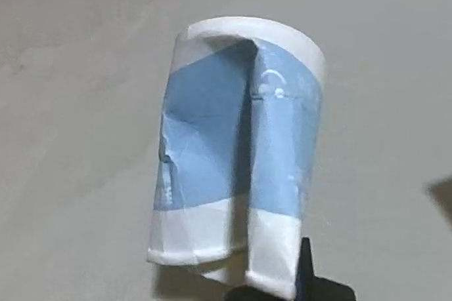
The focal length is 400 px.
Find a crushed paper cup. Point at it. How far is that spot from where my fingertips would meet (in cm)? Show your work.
Where the fingertips would meet: pixel (286, 260), depth: about 13.1 cm
Crushed paper cup: pixel (239, 145), depth: about 11.2 cm
Ahead = object depth - fingertip depth = 11.2 - 13.1 = -1.9 cm
Right of the fingertips: about -1.3 cm
Down from the fingertips: about -3.7 cm
Total distance = sqrt(ahead^2 + right^2 + down^2) = sqrt((-1.9)^2 + (-1.3)^2 + (-3.7)^2) = 4.4 cm
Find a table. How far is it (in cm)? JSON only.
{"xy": [22, 93], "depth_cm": 31.2}
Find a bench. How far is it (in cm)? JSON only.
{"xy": [22, 132], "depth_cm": 27.9}
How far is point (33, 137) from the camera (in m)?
0.28
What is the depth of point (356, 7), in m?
0.37
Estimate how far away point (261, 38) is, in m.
0.11
